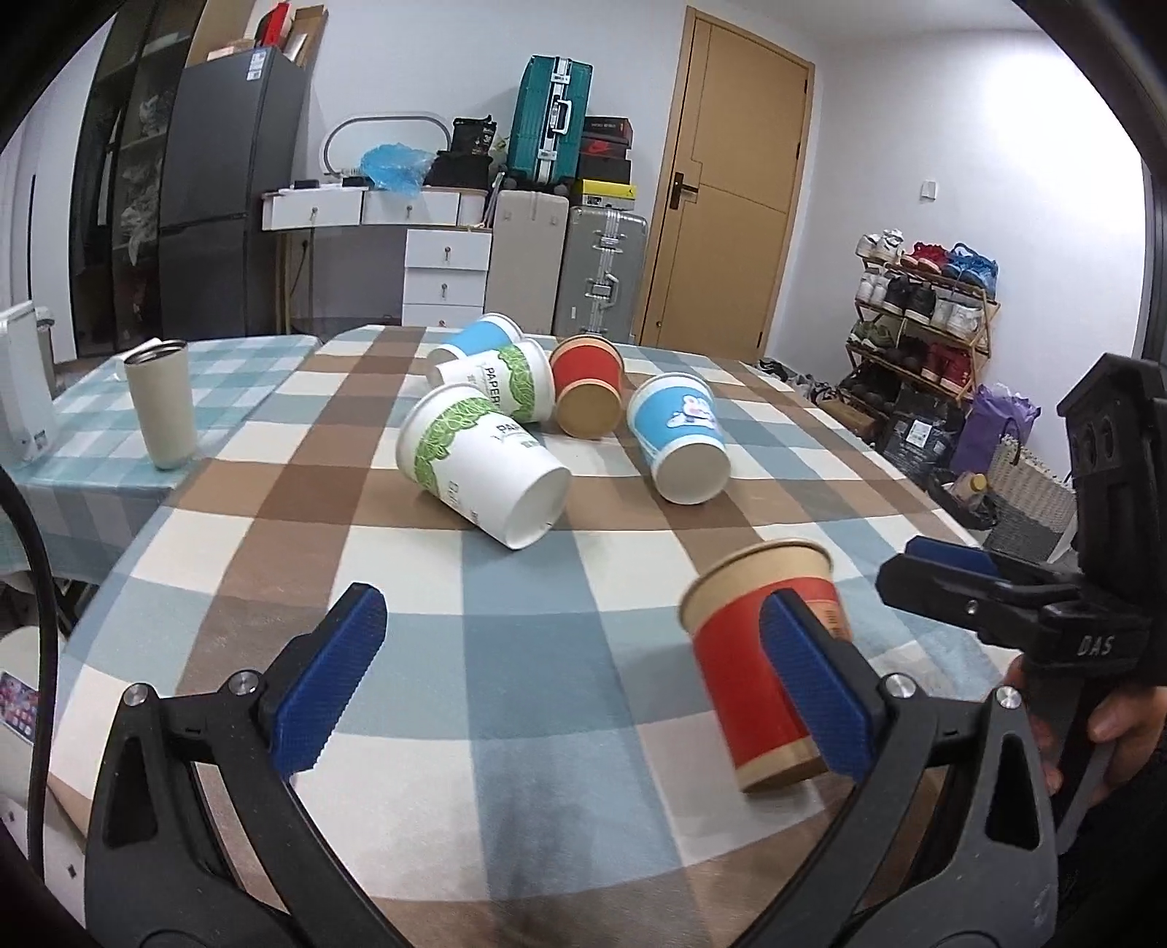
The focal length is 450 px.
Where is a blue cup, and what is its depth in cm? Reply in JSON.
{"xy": [675, 426], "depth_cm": 32.2}
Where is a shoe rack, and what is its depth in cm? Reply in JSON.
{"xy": [930, 334], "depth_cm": 153.7}
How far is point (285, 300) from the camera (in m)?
1.907
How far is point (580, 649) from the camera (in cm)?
20.2
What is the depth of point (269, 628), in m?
0.169
